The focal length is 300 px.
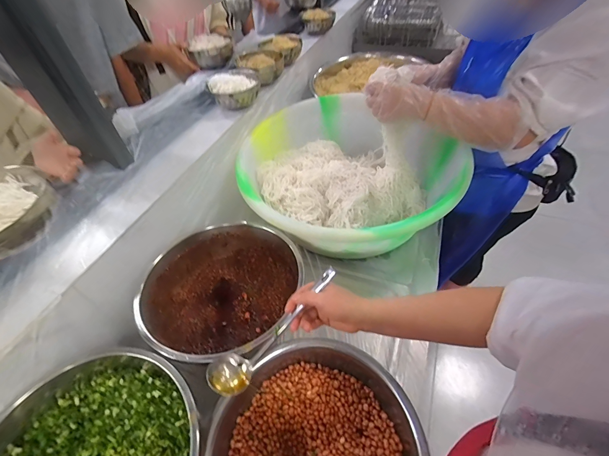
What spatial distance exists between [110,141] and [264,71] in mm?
573

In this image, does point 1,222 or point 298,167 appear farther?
point 298,167

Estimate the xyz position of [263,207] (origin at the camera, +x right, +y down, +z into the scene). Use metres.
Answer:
(-0.097, -0.048, 0.714)

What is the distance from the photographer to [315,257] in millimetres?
848

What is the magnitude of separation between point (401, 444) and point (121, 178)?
0.81 metres

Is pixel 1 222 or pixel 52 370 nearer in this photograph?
pixel 1 222

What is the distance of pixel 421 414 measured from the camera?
1.21 meters

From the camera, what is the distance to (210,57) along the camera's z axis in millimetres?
1035

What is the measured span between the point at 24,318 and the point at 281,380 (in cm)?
45.8

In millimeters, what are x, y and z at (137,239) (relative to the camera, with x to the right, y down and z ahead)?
(-367, 26, 665)

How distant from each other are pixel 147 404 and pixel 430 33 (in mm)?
1964

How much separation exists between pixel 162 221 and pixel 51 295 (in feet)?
0.80

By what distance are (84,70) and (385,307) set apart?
106.2 centimetres

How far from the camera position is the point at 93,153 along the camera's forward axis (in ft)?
2.40

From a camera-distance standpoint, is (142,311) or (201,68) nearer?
(142,311)

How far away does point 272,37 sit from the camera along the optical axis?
1151 millimetres

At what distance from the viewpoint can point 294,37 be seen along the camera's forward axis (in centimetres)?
115.3

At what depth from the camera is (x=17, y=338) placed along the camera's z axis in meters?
0.50

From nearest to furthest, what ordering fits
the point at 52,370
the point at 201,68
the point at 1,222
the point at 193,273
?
the point at 1,222
the point at 52,370
the point at 193,273
the point at 201,68

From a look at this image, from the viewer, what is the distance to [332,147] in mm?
1065

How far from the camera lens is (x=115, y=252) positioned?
2.063 ft

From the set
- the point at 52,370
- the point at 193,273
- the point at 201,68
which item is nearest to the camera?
the point at 52,370

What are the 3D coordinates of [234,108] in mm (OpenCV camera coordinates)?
(-210, -360, 909)
